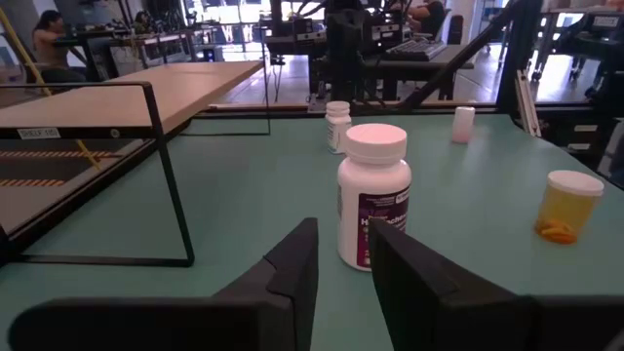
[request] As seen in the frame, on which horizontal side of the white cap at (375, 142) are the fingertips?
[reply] Left
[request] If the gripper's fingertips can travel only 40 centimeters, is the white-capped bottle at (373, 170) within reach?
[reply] Yes
